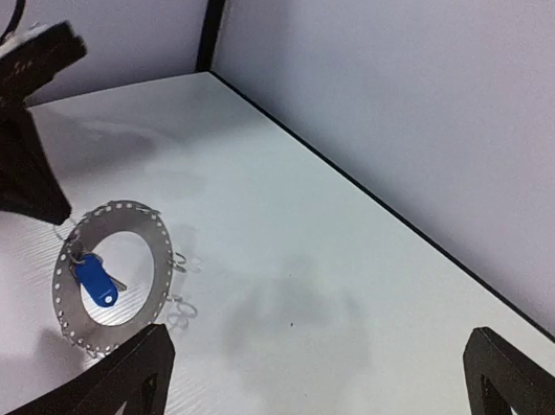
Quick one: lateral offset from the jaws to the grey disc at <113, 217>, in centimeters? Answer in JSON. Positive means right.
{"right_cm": -16.4}

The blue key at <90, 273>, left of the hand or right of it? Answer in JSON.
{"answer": "left"}

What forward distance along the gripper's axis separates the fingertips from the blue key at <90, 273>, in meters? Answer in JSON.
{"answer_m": 0.103}

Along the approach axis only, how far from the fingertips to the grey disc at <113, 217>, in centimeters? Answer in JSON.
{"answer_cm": 14.7}

